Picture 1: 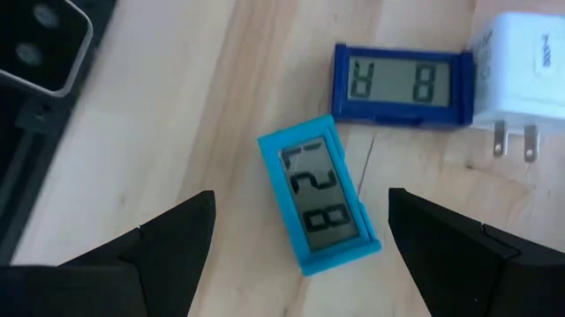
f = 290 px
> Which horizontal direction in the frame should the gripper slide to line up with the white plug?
right
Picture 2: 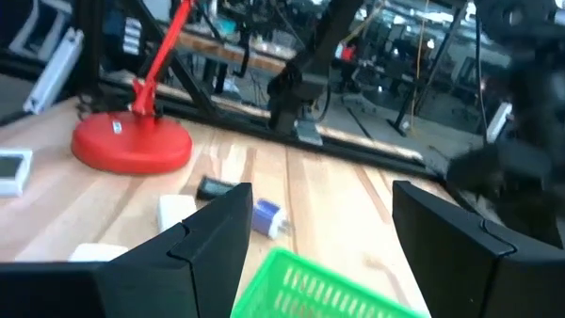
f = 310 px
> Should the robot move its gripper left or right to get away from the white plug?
right
